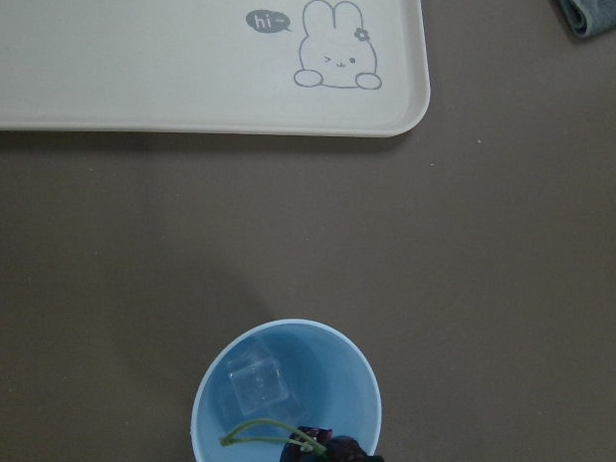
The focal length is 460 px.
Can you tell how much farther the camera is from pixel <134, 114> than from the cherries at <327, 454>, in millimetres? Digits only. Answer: 109
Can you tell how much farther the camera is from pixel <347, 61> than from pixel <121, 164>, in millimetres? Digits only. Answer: 44
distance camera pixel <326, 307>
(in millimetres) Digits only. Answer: 278
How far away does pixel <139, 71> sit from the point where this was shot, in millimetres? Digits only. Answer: 274
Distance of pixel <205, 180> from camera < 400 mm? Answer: Yes.
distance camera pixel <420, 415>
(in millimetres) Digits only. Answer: 280
